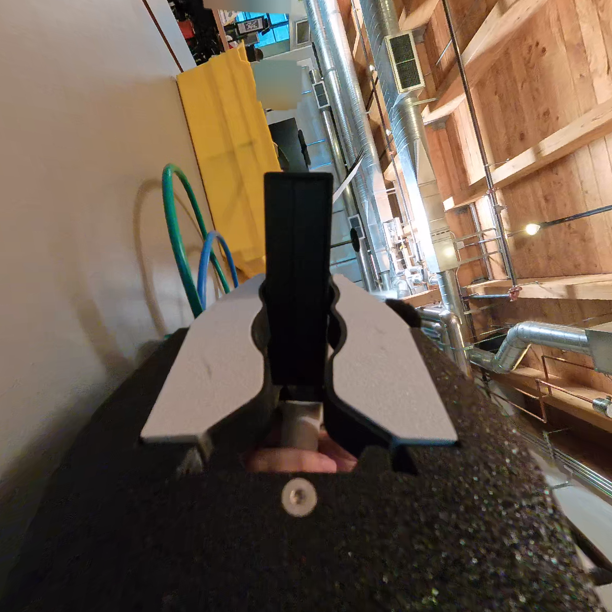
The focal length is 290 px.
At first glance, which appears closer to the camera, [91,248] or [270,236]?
[270,236]

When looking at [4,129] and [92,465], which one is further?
[4,129]

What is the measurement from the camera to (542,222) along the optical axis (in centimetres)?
308.3

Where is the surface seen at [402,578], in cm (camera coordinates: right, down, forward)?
(1.4, 3.9, 4.2)

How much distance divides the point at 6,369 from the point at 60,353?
0.018 metres

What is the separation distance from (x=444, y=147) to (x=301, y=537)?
5141 mm

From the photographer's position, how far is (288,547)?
0.044 metres

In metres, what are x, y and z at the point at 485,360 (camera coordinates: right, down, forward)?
(2.092, 0.637, 3.411)

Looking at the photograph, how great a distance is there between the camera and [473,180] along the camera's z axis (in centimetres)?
389.9

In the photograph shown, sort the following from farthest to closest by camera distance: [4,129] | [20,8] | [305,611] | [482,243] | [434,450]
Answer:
[482,243]
[20,8]
[4,129]
[434,450]
[305,611]

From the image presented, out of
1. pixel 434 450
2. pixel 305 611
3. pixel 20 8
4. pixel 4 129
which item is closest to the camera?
pixel 305 611

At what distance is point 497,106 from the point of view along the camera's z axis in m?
3.168

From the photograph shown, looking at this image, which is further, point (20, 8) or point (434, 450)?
point (20, 8)

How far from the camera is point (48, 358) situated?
91 millimetres

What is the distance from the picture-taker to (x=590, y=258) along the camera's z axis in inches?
106.64

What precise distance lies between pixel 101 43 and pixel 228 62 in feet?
0.775

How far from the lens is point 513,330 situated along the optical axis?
283.3 cm

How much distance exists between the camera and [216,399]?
0.070 meters

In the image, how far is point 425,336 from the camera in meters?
0.090

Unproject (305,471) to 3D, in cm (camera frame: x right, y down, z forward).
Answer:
(-0.1, 9.0, 15.9)

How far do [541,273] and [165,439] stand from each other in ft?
13.751

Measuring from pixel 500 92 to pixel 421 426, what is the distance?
4.341m
